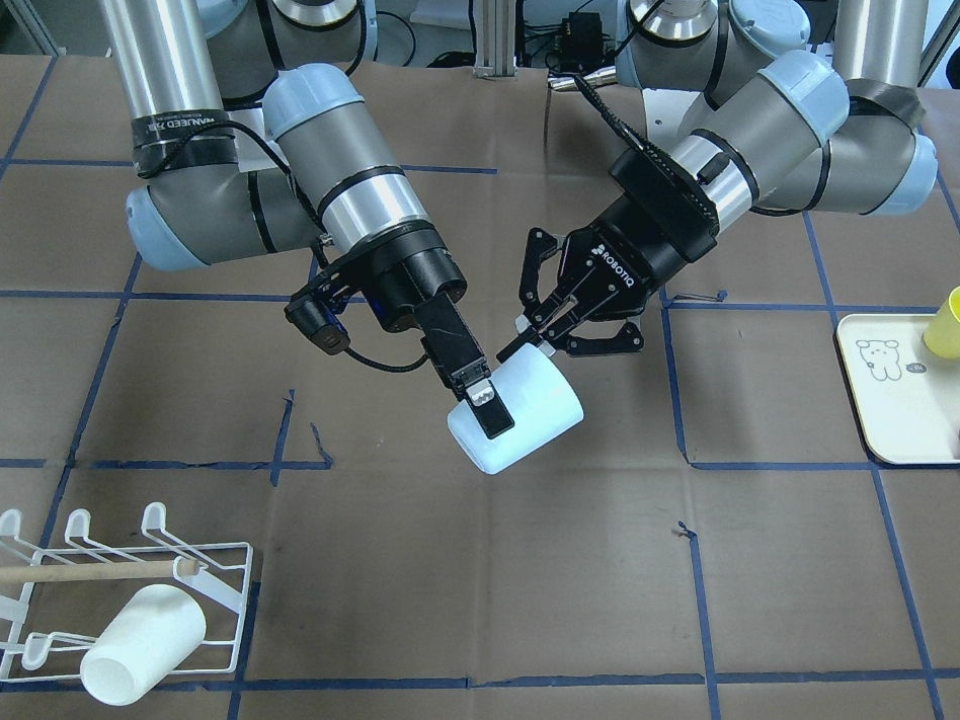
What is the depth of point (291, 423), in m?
0.869
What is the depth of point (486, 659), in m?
0.745
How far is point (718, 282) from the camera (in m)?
1.010
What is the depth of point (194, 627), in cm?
64.4
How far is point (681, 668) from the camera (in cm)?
75.0
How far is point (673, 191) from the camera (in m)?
0.470
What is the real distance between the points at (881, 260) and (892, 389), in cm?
21.9
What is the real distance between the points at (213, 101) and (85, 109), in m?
0.691
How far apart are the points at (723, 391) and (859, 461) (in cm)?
18.4
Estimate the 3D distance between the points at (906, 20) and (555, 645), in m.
0.686
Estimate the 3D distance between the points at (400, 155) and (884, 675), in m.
0.946
